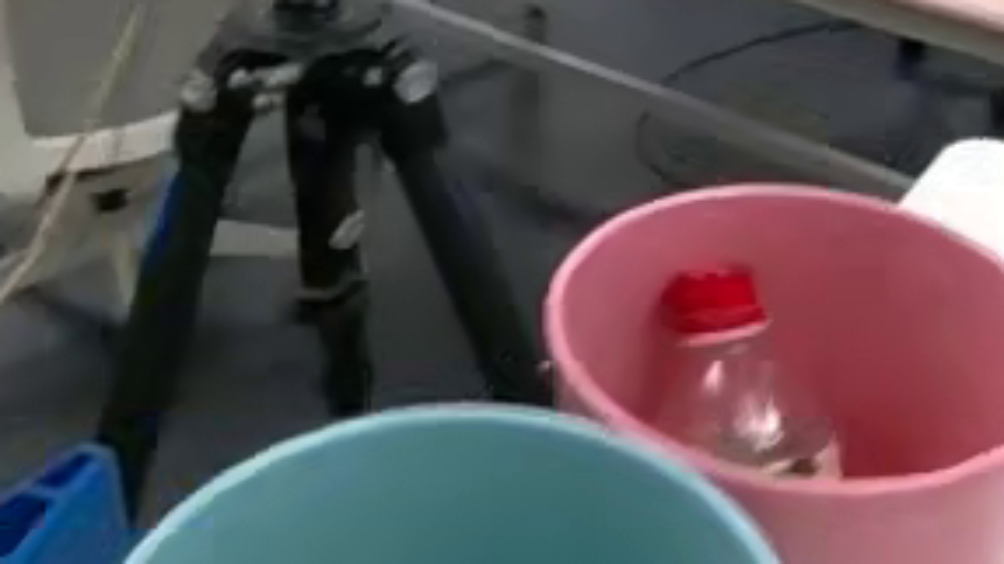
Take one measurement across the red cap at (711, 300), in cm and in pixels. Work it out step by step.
Real span ≈ 3.3 cm
Edges: (666, 308), (756, 293)
Span in pixels = √((756 - 666)² + (308 - 293)²) = 91 px
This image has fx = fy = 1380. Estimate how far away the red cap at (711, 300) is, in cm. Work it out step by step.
Depth = focal length · real span / span in pixels = 1380 · 3.3 / 91 = 50.0 cm
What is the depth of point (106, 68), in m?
1.880
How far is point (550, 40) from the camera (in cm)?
332.5
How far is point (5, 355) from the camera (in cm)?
212.0
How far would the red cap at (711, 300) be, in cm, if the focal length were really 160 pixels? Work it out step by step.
Depth = focal length · real span / span in pixels = 160 · 3.3 / 91 = 5.8 cm
